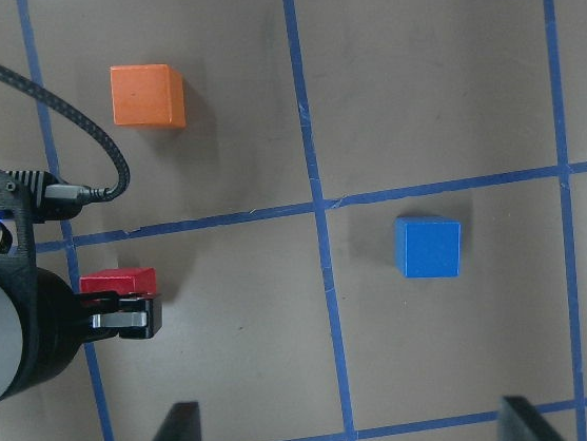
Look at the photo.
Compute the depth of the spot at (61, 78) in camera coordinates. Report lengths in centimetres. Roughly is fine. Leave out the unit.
46
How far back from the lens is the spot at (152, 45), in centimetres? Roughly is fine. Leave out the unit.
46
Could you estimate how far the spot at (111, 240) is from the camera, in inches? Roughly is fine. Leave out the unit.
19
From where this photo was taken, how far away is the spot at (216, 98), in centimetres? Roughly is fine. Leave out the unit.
46
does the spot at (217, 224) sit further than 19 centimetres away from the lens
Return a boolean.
true
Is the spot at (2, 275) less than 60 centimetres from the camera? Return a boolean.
true
